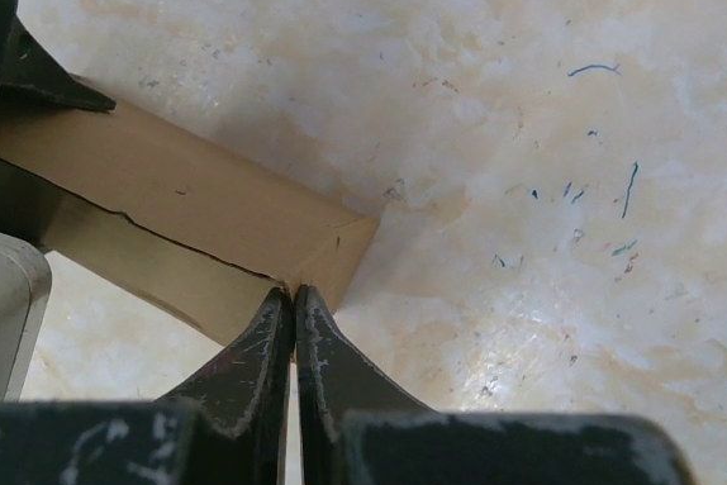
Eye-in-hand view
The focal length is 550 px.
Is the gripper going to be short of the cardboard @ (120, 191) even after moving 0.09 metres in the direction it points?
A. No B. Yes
A
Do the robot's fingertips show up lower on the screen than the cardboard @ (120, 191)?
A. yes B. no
A
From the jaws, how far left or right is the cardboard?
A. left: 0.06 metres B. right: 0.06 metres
A
